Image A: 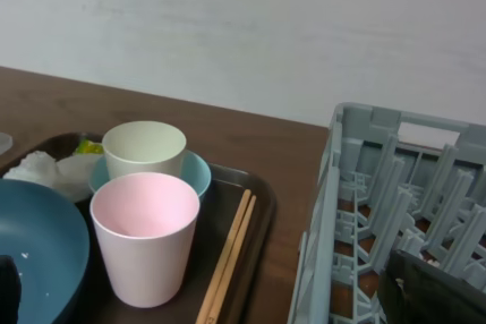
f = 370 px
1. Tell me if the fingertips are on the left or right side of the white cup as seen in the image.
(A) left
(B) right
B
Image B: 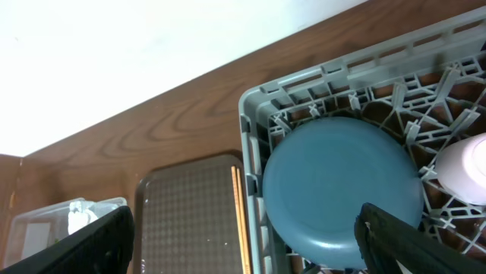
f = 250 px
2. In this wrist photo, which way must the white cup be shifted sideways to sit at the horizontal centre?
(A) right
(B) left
B
